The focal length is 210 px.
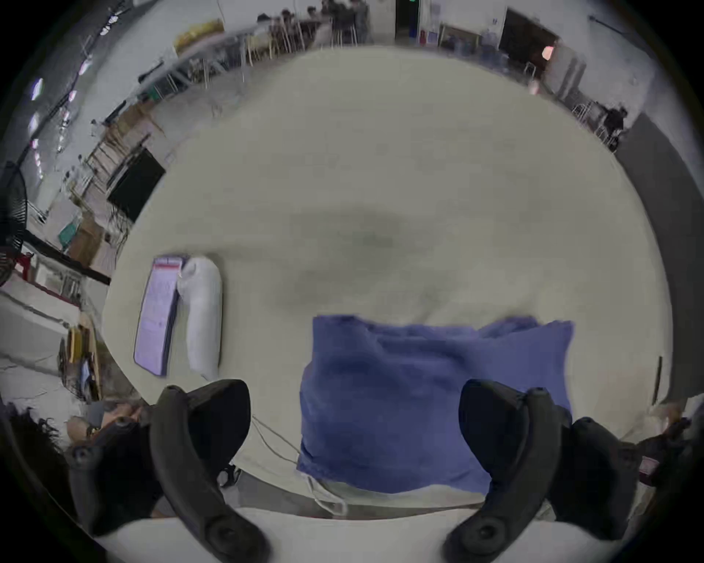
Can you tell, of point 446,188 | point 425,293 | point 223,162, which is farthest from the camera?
point 223,162

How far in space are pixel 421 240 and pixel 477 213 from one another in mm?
102

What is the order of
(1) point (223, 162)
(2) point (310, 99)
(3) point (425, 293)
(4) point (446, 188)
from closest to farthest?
(3) point (425, 293) → (4) point (446, 188) → (1) point (223, 162) → (2) point (310, 99)

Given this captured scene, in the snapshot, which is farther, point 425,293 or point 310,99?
point 310,99

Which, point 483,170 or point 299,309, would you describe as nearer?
point 299,309

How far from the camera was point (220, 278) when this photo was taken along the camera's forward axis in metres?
0.237

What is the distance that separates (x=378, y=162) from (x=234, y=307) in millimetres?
286

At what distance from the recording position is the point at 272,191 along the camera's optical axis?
0.277m

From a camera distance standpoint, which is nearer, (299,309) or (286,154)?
(299,309)

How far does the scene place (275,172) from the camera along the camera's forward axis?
0.292 metres

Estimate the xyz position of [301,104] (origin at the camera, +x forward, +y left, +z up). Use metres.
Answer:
(0.389, 0.127, 0.446)

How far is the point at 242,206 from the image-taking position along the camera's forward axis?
0.896 feet

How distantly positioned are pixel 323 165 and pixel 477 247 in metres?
0.249

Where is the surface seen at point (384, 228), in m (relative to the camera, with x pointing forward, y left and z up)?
(0.242, -0.038, 0.064)

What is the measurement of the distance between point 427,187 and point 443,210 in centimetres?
4.4

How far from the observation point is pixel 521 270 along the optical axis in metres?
0.215

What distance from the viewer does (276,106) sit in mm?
400

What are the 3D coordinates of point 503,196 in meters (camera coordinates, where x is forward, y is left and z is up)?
(0.256, -0.239, 0.136)

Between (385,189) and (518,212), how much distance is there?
0.213 metres

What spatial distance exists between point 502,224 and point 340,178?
24.1cm

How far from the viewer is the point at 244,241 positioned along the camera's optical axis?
0.829 feet

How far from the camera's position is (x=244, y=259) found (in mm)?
244

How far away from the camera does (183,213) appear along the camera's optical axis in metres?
0.286
